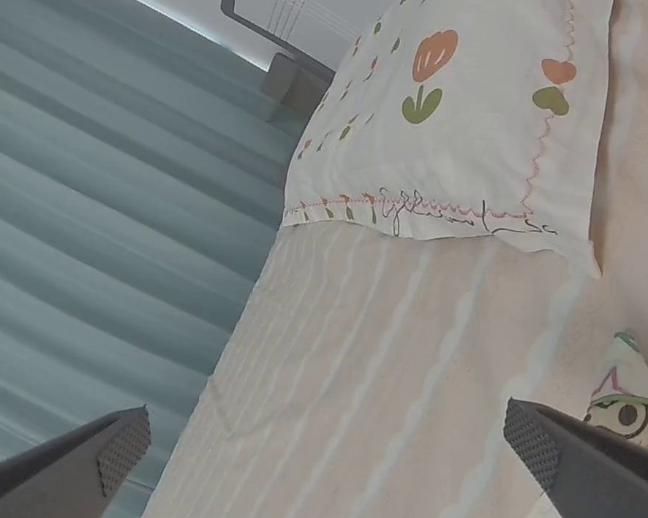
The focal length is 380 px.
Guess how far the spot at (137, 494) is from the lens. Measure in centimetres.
129.5 centimetres

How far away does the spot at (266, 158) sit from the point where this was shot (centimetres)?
133.5 centimetres

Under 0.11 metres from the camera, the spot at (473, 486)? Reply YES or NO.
NO

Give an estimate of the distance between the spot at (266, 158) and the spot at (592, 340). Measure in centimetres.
128.4 centimetres

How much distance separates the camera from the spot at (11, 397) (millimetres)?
1127 millimetres

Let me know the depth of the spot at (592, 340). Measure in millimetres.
166 millimetres

